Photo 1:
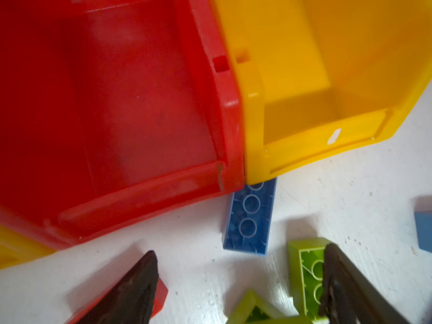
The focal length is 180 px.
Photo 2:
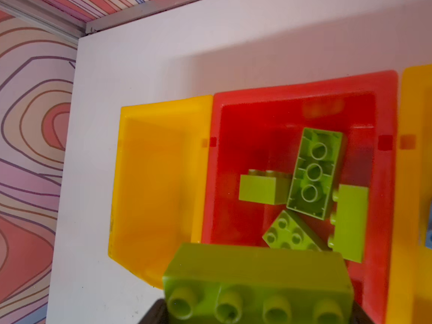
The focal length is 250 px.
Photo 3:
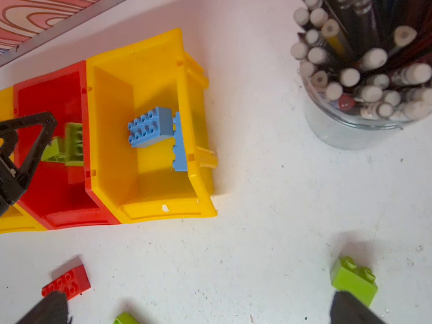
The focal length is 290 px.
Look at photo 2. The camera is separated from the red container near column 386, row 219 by 11.2 cm.
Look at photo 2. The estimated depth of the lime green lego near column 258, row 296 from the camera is 7.7 cm.
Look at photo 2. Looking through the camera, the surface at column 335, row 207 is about 18.6 cm away.
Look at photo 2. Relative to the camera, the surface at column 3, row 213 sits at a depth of 53.3 cm.
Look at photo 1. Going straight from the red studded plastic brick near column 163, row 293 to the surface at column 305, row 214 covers 12.8 cm.
